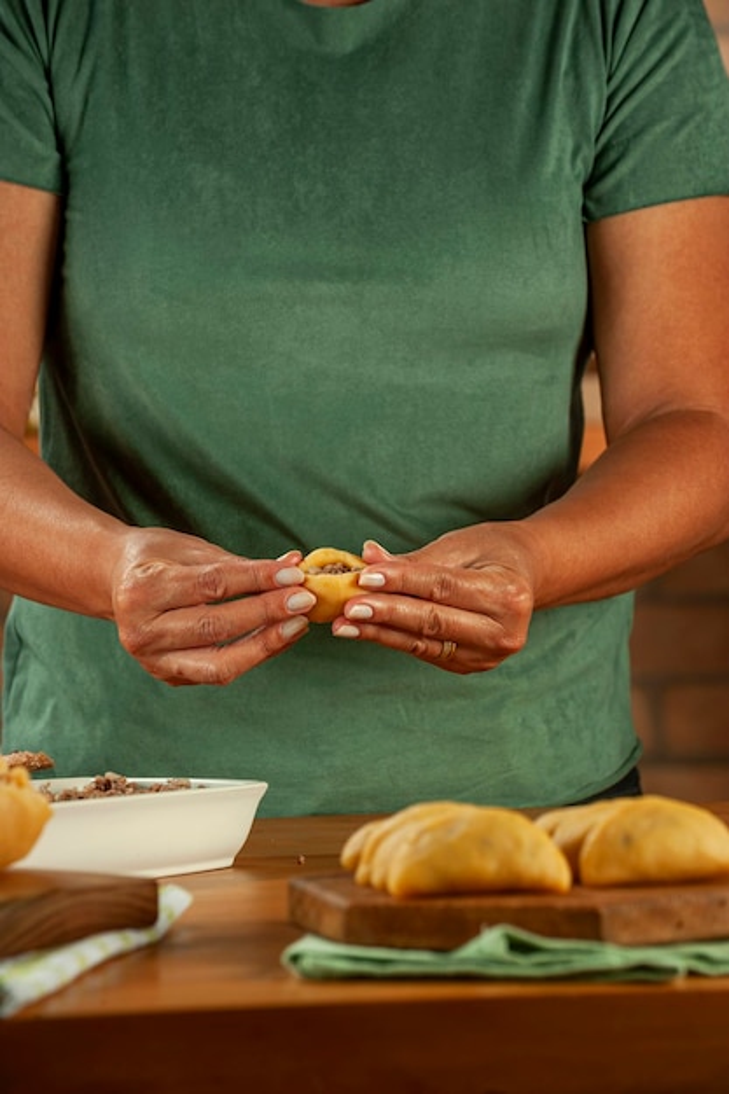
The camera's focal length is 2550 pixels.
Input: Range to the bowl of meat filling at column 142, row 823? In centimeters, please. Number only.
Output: 167.0
